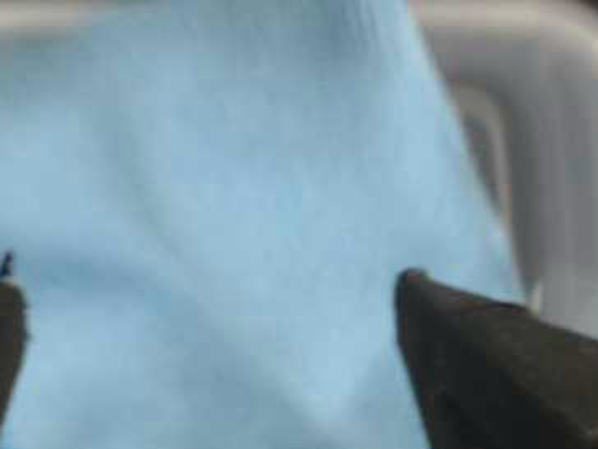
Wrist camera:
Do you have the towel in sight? yes
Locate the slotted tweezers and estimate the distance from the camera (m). no slotted tweezers in view
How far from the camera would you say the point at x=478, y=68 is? ~0.279 m
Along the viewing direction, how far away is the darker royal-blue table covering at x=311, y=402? not in view
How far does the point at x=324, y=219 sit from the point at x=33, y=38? ~0.085 m
